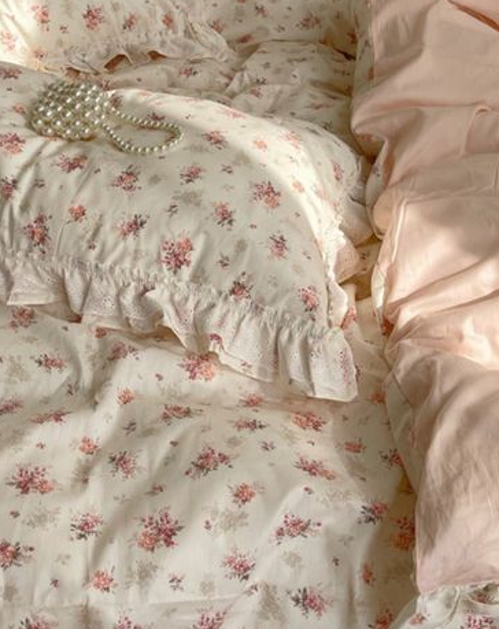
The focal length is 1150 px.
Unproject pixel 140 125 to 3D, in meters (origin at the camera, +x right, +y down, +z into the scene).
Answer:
(-0.12, -0.21, 1.23)

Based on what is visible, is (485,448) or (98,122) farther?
(98,122)

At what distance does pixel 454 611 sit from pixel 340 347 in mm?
261

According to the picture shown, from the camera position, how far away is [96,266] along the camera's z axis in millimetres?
1122

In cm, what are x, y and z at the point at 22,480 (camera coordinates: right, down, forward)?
(-20, 14, 100)

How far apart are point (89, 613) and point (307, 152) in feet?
1.90

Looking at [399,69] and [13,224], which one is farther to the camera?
[399,69]

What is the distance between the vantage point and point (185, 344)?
3.70 ft

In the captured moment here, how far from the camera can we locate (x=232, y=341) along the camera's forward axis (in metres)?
1.11

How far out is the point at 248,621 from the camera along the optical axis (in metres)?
1.03

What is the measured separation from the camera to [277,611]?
1.02m

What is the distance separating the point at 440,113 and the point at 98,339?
1.84 feet

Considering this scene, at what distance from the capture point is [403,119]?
146 centimetres

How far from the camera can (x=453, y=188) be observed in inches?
53.6

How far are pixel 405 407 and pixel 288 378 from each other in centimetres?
11

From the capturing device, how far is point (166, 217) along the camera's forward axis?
1.13 metres

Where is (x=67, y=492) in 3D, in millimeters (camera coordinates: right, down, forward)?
(-159, 156, 1004)

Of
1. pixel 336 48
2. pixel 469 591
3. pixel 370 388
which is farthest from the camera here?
pixel 336 48

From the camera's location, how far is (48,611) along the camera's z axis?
3.20 ft

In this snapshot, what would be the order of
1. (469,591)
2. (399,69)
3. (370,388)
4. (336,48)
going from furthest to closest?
(336,48) > (399,69) > (370,388) > (469,591)

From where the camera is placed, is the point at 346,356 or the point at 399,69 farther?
the point at 399,69

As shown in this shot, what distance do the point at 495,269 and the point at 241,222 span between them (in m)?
0.29

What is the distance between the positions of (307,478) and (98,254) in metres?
0.30
